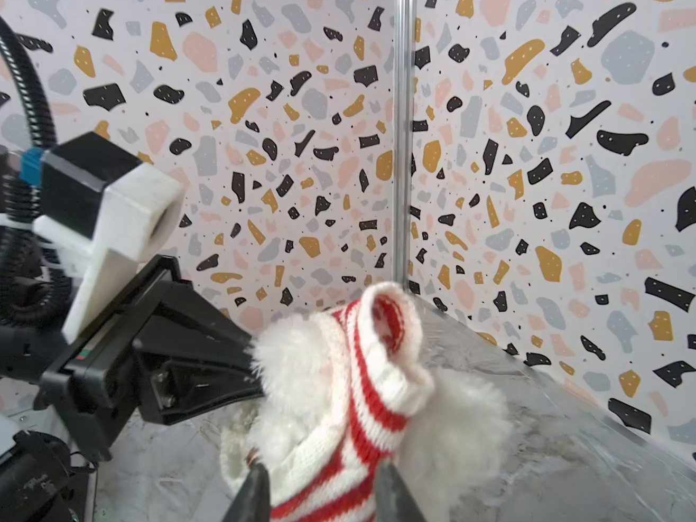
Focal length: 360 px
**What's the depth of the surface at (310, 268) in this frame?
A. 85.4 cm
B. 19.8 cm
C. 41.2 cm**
A

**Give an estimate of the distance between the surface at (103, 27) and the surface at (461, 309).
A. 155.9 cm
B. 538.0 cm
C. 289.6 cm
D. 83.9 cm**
D

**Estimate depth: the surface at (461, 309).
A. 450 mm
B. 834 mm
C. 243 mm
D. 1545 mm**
B

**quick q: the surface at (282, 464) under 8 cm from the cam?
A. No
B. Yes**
A

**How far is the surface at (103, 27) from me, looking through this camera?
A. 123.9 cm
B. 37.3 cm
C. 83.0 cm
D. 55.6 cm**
D

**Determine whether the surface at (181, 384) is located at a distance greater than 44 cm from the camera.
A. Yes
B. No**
B

